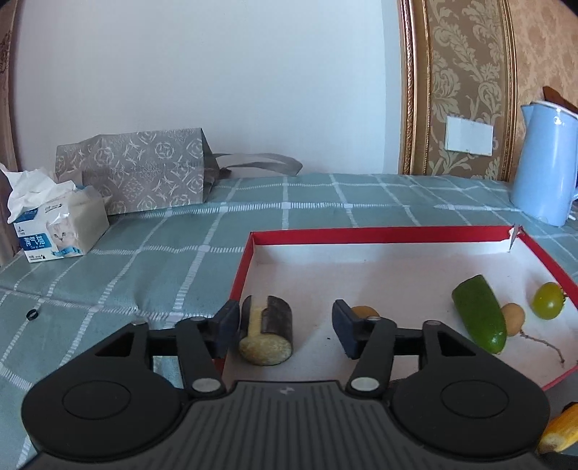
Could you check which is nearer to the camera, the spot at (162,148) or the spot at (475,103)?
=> The spot at (162,148)
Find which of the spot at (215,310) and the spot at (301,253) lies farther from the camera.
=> The spot at (301,253)
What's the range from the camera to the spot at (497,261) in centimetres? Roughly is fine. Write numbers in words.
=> Twenty-four centimetres
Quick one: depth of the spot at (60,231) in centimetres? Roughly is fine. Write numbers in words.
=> Twenty-six centimetres
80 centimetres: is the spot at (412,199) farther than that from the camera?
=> No
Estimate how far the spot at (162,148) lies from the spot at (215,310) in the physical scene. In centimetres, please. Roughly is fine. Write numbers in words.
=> Twenty-eight centimetres
